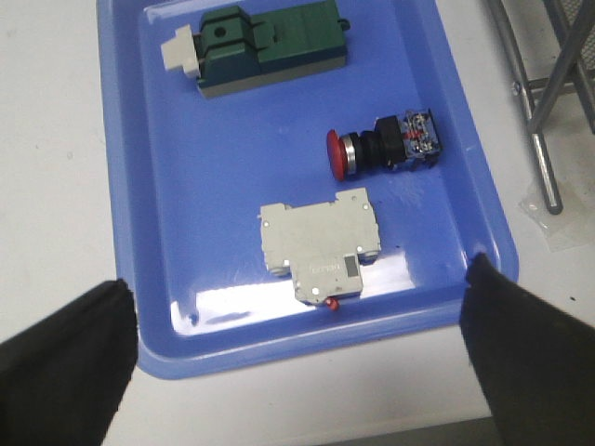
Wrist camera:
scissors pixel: Not in view
estimated depth of point column 443, row 70: 330 millimeters
point column 11, row 35 distance to camera: 419 millimeters
